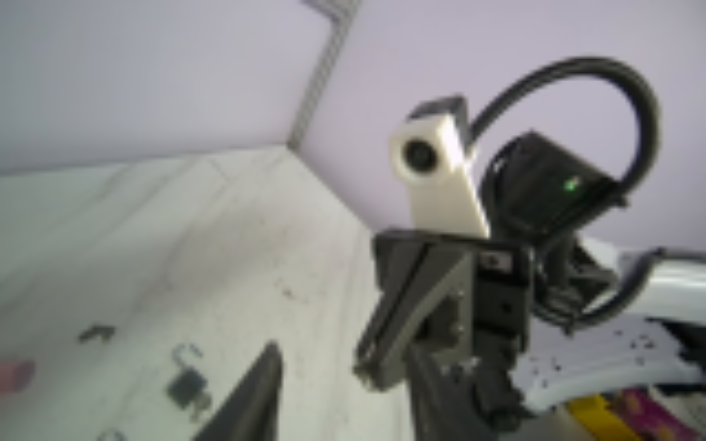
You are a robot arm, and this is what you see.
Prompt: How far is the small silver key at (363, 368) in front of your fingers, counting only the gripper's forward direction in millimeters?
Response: 10

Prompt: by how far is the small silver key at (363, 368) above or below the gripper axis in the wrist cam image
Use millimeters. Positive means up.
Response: -20

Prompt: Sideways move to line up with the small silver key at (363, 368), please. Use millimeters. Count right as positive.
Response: 8

